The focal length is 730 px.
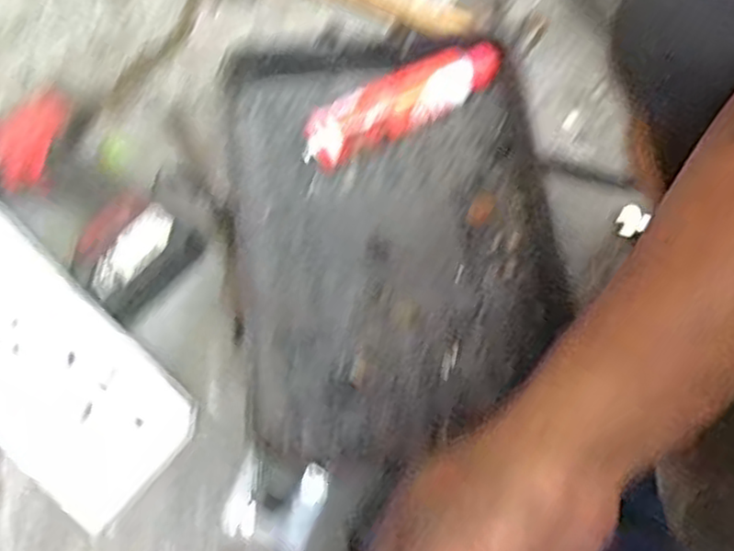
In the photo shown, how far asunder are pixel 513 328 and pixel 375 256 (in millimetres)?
145

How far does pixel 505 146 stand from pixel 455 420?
0.275 meters

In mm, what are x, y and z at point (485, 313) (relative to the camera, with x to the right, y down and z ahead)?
(110, 34, 675)

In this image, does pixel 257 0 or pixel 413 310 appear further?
pixel 257 0

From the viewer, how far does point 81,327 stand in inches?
26.92

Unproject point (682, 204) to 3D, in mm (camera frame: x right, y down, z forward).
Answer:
(144, -32, 327)

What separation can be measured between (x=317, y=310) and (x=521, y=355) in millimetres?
190

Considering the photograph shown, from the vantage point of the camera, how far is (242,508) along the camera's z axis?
2.259 ft

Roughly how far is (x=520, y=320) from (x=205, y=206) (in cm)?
33.4

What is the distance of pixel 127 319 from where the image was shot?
2.266 ft

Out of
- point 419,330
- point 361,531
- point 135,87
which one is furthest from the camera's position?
point 135,87

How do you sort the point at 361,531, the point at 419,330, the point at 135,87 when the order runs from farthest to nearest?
1. the point at 135,87
2. the point at 419,330
3. the point at 361,531

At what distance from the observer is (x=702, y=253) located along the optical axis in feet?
1.062

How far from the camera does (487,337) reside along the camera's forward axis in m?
0.669

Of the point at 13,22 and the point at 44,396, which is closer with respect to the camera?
the point at 44,396

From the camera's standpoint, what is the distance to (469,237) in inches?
27.52

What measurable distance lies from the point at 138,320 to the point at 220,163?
0.180m

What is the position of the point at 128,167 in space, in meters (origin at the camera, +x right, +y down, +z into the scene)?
(-0.250, -0.113, 0.758)

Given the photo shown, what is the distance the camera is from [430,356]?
2.174ft

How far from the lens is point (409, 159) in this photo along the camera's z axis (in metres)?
0.710

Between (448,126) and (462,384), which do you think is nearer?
(462,384)

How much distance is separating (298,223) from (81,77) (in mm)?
314

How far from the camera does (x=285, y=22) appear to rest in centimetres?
81.7
